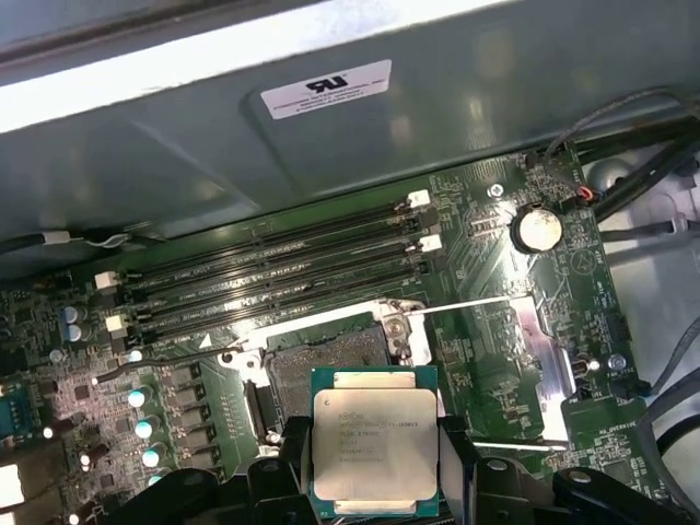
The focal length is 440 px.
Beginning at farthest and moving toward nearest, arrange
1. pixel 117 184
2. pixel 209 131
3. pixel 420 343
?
pixel 420 343 > pixel 117 184 > pixel 209 131

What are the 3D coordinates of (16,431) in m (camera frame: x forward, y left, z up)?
(0.205, 0.158, -0.078)

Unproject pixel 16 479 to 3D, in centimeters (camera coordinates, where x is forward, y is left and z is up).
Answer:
(18.3, 14.1, -9.0)

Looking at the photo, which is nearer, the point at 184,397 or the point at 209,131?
the point at 209,131

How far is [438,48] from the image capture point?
0.094m

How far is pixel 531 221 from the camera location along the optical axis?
0.670 feet

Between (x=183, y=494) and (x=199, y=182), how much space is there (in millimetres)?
94

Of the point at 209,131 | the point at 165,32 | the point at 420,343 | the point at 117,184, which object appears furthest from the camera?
the point at 420,343

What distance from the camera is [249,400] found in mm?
205

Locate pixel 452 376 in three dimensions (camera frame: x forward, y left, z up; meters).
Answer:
(0.208, -0.050, -0.053)

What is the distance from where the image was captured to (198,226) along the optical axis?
0.212m

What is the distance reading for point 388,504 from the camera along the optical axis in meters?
0.150

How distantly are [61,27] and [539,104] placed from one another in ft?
0.475

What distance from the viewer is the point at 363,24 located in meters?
0.063

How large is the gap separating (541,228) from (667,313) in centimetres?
8.6

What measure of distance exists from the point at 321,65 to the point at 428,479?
5.21 inches

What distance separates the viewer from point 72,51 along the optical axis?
0.063 metres

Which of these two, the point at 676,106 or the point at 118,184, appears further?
the point at 676,106

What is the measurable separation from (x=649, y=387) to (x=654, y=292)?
6.1 centimetres

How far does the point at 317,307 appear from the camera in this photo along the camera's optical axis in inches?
8.25

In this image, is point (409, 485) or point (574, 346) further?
point (574, 346)

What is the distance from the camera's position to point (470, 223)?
8.27 inches

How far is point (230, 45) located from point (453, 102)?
0.278 ft
